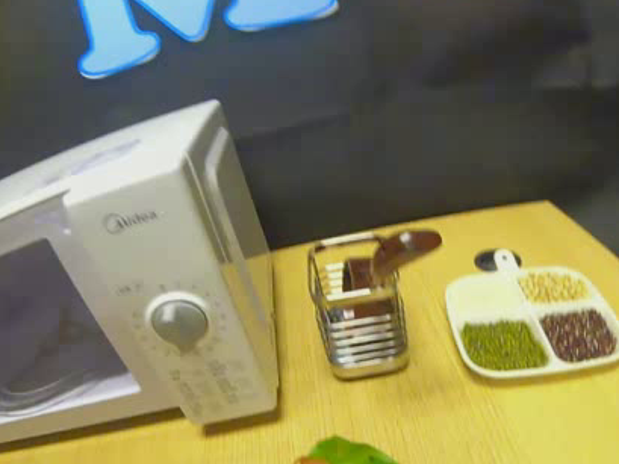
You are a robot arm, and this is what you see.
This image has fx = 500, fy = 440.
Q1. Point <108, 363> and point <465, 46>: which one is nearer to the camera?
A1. Point <108, 363>.

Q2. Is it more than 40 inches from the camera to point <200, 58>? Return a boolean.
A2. False

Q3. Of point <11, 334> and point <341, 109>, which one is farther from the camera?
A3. Point <341, 109>.

